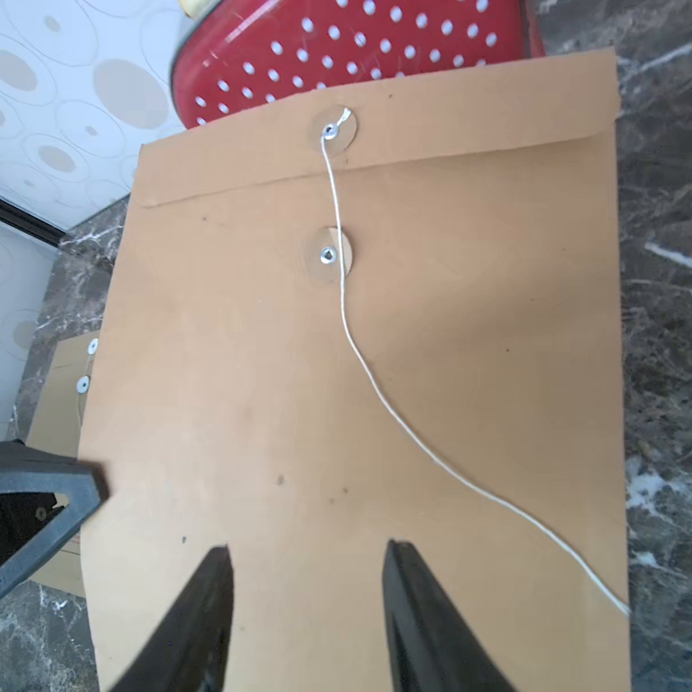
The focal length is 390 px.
Measured from the fingertips, the file bag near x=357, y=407 is 6.9 centimeters away.
